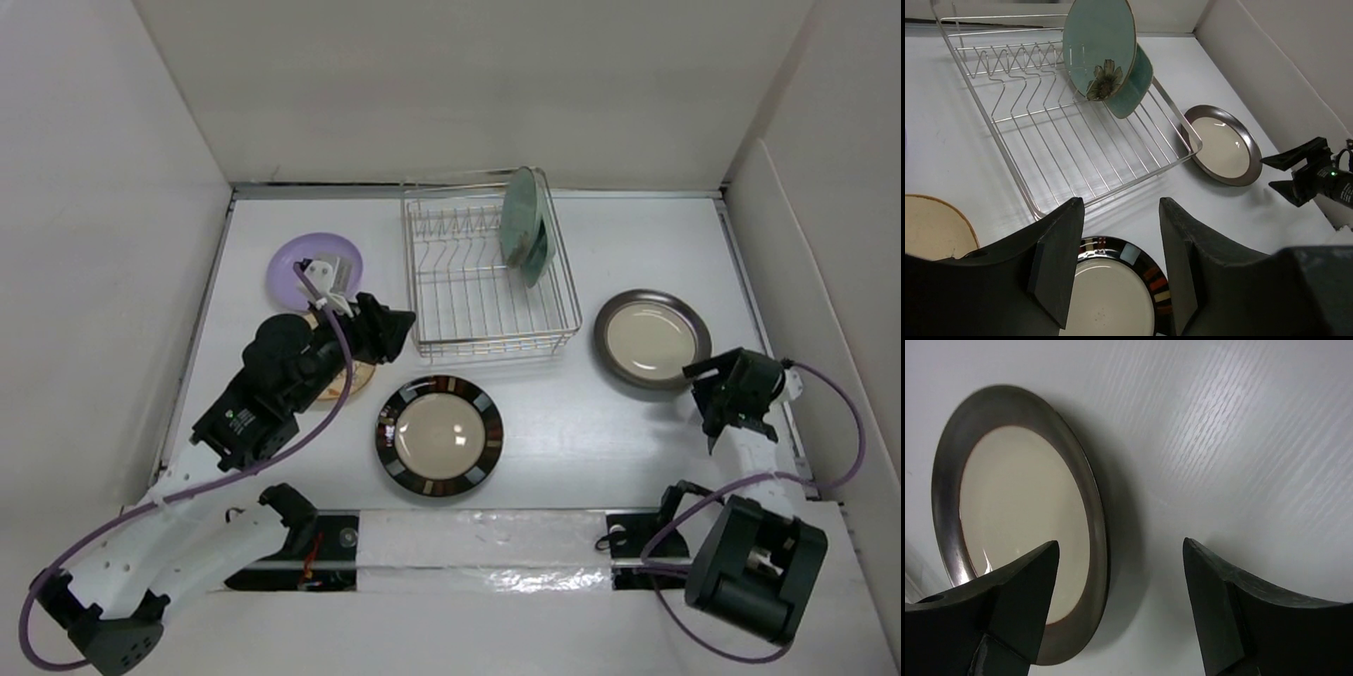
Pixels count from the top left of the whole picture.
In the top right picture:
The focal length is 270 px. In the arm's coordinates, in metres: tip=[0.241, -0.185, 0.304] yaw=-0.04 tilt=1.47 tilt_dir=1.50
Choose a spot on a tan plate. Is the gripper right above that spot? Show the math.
Tan plate: pixel (933, 228)
Spot straight below the gripper: (1051, 290)
Gap right in the image ≈ -0.163 m
Gap up in the image ≈ 0.064 m
Image right, in the arm's axes = (cos(yaw), sin(yaw)) = (cos(-0.04), sin(-0.04)) = (0.999, -0.040)
Image up, in the arm's axes = (-sin(yaw), cos(yaw)) = (0.040, 0.999)
Move = gap right * image right + gap up * image up = -0.163 * (0.999, -0.040) + 0.064 * (0.040, 0.999) = (-0.160, 0.070) m
Goal = tip + move = (0.241, -0.185) + (-0.160, 0.070) = (0.081, -0.115) m
Length of the move = sqrt((-0.160)^2 + 0.070^2) = 0.175 m
Lined up (within 0.02 m)? 0.175 >= 0.02, so no
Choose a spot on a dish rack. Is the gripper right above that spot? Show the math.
Dish rack: pixel (1045, 133)
Spot straight below the gripper: (1051, 290)
Gap right in the image ≈ -0.051 m
Gap up in the image ≈ 0.261 m
Image right, in the arm's axes = (cos(yaw), sin(yaw)) = (cos(-0.04), sin(-0.04)) = (0.999, -0.040)
Image up, in the arm's axes = (-sin(yaw), cos(yaw)) = (0.040, 0.999)
Move = gap right * image right + gap up * image up = -0.051 * (0.999, -0.040) + 0.261 * (0.040, 0.999) = (-0.041, 0.263) m
Goal = tip + move = (0.241, -0.185) + (-0.041, 0.263) = (0.200, 0.078) m
Length of the move = sqrt((-0.041)^2 + 0.263^2) = 0.266 m
Lined up (within 0.02 m)? 0.266 >= 0.02, so no
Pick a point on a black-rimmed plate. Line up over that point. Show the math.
Black-rimmed plate: pixel (1115, 304)
Spot straight below the gripper: (1051, 290)
Gap right in the image ≈ 0.094 m
Gap up in the image ≈ -0.014 m
Image right, in the arm's axes = (cos(yaw), sin(yaw)) = (cos(-0.04), sin(-0.04)) = (0.999, -0.040)
Image up, in the arm's axes = (-sin(yaw), cos(yaw)) = (0.040, 0.999)
Move = gap right * image right + gap up * image up = 0.094 * (0.999, -0.040) + (-0.014) * (0.040, 0.999) = (0.093, -0.018) m
Goal = tip + move = (0.241, -0.185) + (0.093, -0.018) = (0.334, -0.203) m
Length of the move = sqrt(0.093^2 + (-0.018)^2) = 0.095 m
Lined up before moving (within 0.02 m)? 0.095 >= 0.02, so no
